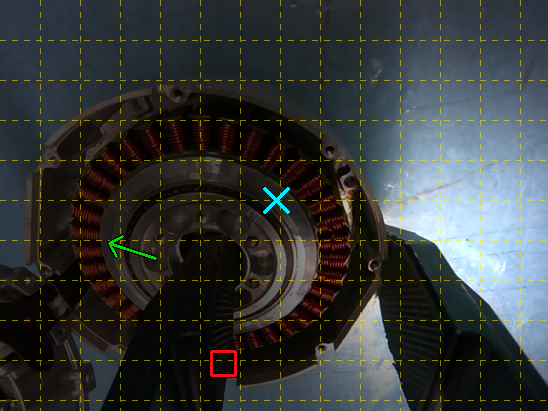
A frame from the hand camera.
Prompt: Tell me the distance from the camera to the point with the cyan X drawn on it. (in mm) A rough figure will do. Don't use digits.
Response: eighty-five millimetres

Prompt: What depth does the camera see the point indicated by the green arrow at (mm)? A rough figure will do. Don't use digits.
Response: ninety-three millimetres

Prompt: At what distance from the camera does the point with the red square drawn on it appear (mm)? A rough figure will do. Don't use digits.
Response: seventy-five millimetres

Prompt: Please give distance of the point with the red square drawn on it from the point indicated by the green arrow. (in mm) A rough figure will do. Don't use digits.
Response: forty-seven millimetres

